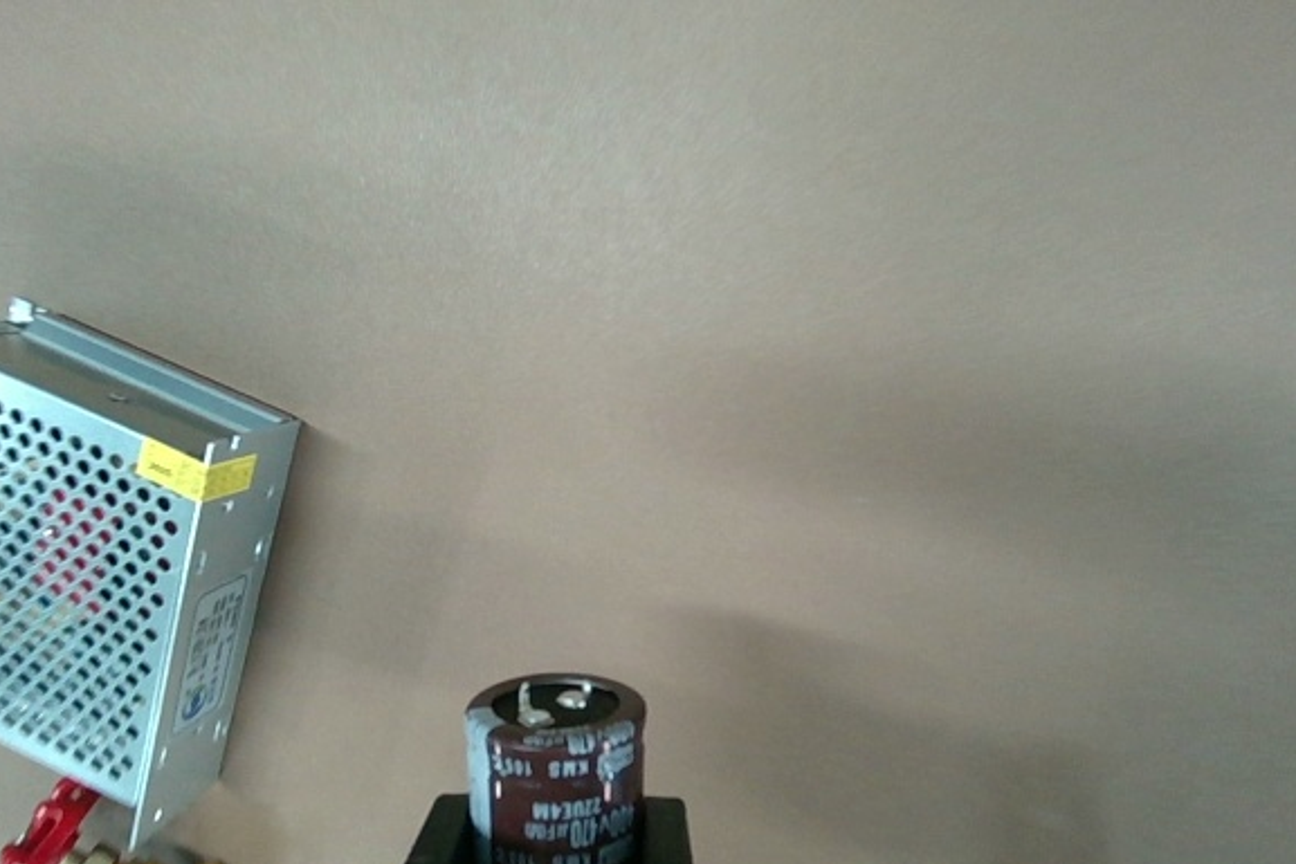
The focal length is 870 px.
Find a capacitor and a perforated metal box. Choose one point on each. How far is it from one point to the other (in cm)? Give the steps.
Capacitor: at (555, 833), depth ≈ 13.7 cm
Perforated metal box: at (55, 562), depth ≈ 23.1 cm
Difference in the image plane ≈ 14.6 cm
Depth difference = 23.1 − 13.7 = 9.4 cm
Distance = √(difference in the image plane² + depth difference²) = √(14.6² + 9.4²) = 17.4 cm
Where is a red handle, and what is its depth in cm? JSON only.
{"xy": [39, 851], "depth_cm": 26.4}
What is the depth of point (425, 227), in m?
0.220
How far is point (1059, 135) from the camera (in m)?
0.183
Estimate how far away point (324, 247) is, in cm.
22.8
